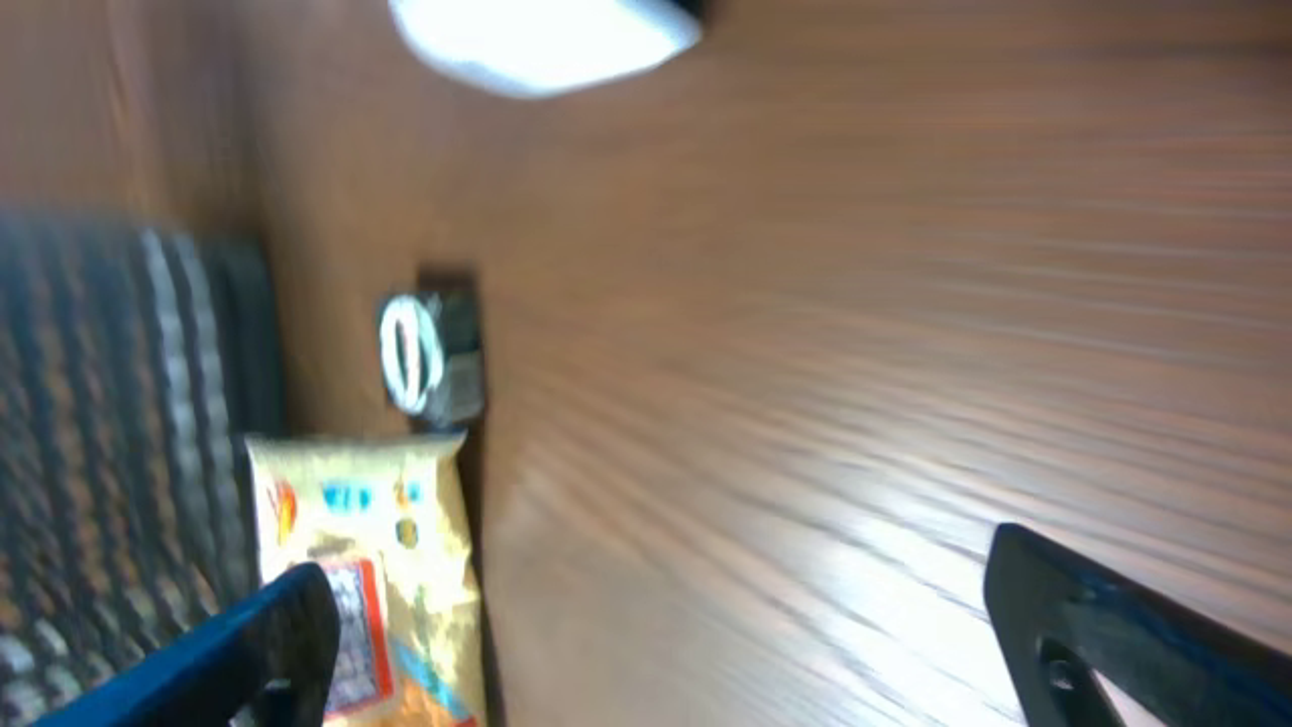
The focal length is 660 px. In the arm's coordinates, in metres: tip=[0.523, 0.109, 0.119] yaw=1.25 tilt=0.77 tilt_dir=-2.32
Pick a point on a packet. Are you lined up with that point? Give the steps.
Packet: pixel (360, 511)
Where the gripper would land if lowered vertically: (929, 437)
Error right in the image ≈ -0.257 m
Error up in the image ≈ -0.075 m
Image right, in the arm's axes = (cos(yaw), sin(yaw)) = (cos(1.25), sin(1.25)) = (0.315, 0.949)
Image up, in the arm's axes = (-sin(yaw), cos(yaw)) = (-0.949, 0.315)
Move = error right × image right + error up × image up = -0.257 × (0.315, 0.949) + (-0.075) × (-0.949, 0.315) = (-0.010, -0.268) m
Goal = tip + move = (0.523, 0.109) + (-0.010, -0.268) = (0.513, -0.159) m
Length of the move = √((-0.010)² + (-0.268)²) = 0.268 m
Lined up (within 0.02 m)? 0.268 ≥ 0.02, so no
